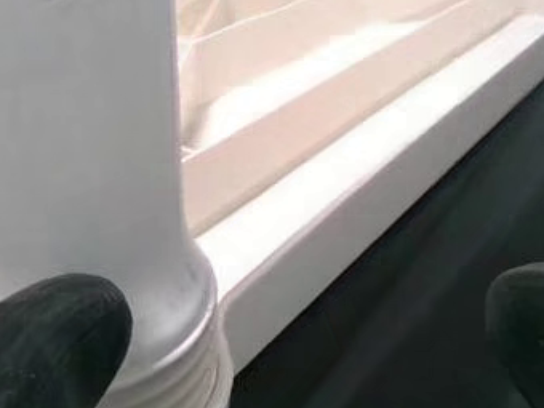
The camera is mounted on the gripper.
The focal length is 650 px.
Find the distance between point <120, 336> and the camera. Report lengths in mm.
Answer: 89
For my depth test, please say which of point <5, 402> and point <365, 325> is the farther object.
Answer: point <365, 325>
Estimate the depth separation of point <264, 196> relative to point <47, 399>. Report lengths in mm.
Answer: 139
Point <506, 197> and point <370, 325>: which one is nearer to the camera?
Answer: point <370, 325>
